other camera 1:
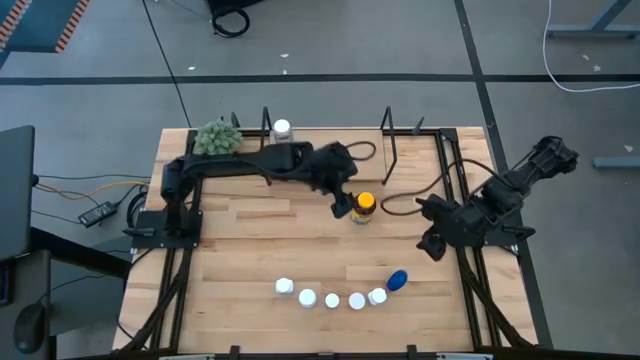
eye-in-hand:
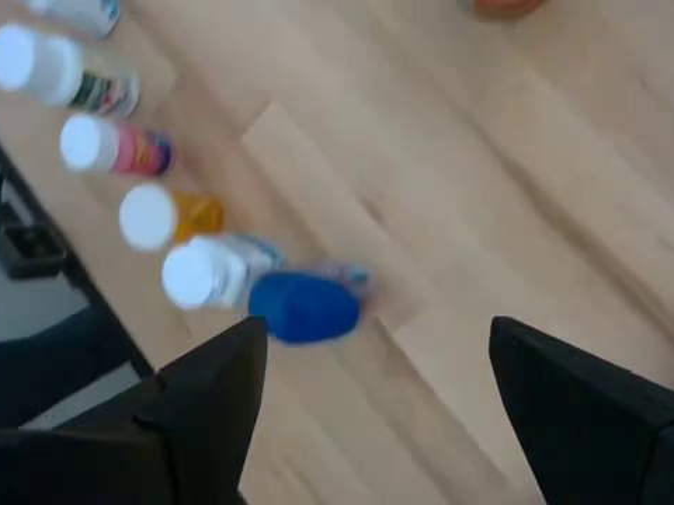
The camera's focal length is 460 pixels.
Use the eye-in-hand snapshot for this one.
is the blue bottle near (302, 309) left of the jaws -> Yes
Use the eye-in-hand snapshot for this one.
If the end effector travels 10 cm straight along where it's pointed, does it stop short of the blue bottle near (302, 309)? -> Yes
